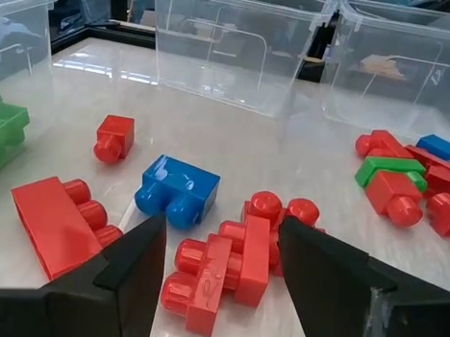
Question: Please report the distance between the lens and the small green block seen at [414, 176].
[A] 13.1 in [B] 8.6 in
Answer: [A] 13.1 in

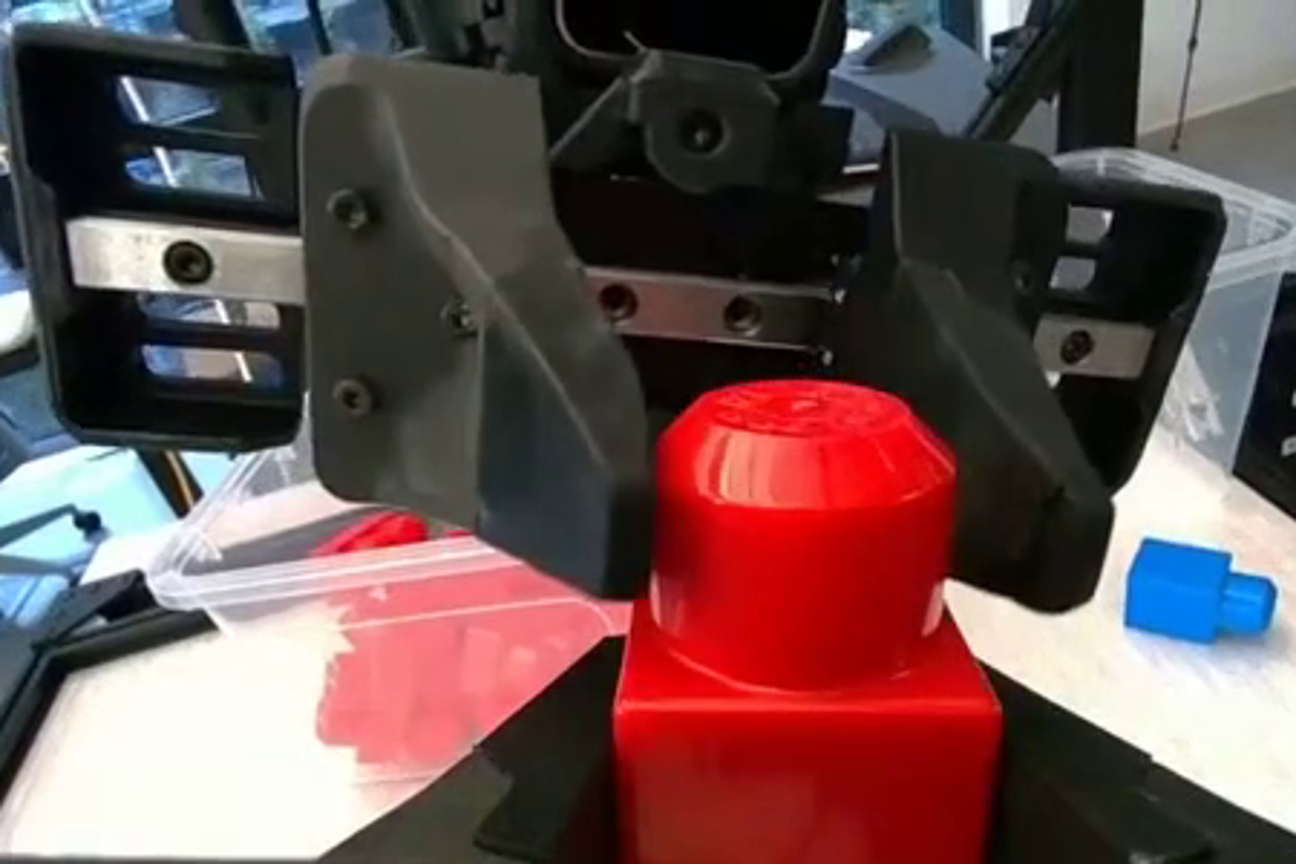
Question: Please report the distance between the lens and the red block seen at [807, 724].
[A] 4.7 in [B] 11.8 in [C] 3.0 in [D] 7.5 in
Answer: [C] 3.0 in

